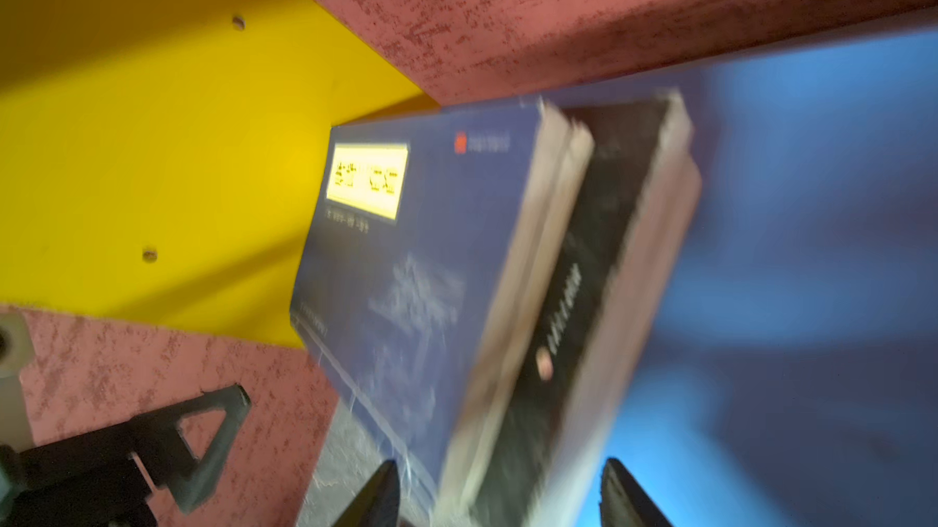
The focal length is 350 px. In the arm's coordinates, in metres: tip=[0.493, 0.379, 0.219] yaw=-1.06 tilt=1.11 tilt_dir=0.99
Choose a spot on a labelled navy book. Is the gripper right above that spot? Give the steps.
Labelled navy book: pixel (446, 202)
Where the gripper would land: (536, 481)
Offset right in the image ≈ -0.012 m
Offset up in the image ≈ 0.088 m
Image right, in the arm's axes = (cos(yaw), sin(yaw)) = (cos(-1.06), sin(-1.06)) = (0.489, -0.872)
Image up, in the arm's axes = (-sin(yaw), cos(yaw)) = (0.872, 0.489)
Move = offset right × image right + offset up × image up = -0.012 × (0.489, -0.872) + 0.088 × (0.872, 0.489) = (0.071, 0.053) m
Goal = tip + move = (0.493, 0.379) + (0.071, 0.053) = (0.564, 0.432) m
Distance to move = √(0.071² + 0.053²) = 0.089 m
Lined up (within 0.02 m)? 0.089 ≥ 0.02, so no
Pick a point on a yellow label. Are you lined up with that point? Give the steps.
Yellow label: pixel (370, 167)
Where the gripper would land: (536, 481)
Offset right in the image ≈ -0.069 m
Offset up in the image ≈ 0.136 m
Image right, in the arm's axes = (cos(yaw), sin(yaw)) = (cos(-1.06), sin(-1.06)) = (0.489, -0.872)
Image up, in the arm's axes = (-sin(yaw), cos(yaw)) = (0.872, 0.489)
Move = offset right × image right + offset up × image up = -0.069 × (0.489, -0.872) + 0.136 × (0.872, 0.489) = (0.085, 0.127) m
Goal = tip + move = (0.493, 0.379) + (0.085, 0.127) = (0.578, 0.506) m
Distance to move = √(0.085² + 0.127²) = 0.153 m
Lined up (within 0.02 m)? 0.153 ≥ 0.02, so no
